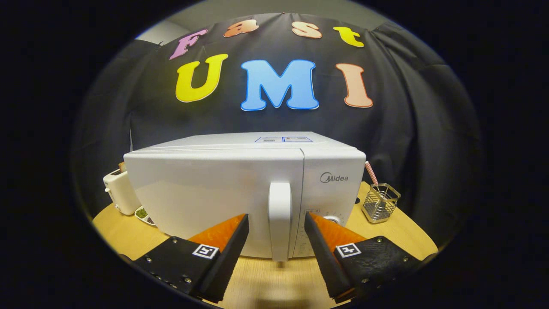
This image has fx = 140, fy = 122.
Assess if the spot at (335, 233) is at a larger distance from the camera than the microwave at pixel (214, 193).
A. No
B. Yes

A.

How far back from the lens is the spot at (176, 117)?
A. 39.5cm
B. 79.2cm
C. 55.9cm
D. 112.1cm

C.

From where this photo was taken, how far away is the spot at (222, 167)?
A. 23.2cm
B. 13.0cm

B.

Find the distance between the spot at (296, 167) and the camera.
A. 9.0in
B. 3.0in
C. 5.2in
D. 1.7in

C.

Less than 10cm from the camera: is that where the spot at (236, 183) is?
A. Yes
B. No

B.

